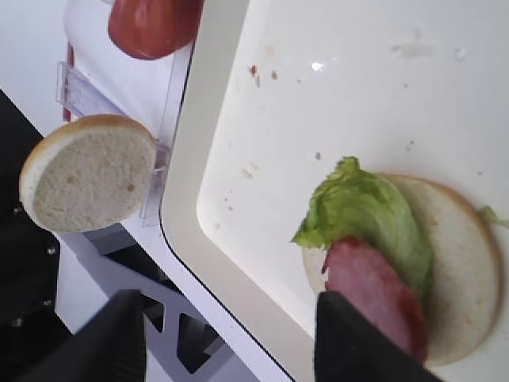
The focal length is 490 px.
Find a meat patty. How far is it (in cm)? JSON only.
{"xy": [362, 274], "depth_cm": 20.1}
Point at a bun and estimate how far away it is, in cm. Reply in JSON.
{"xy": [84, 179], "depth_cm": 31.4}
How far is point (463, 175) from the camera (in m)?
0.198
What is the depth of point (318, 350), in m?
0.115
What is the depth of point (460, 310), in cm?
19.9
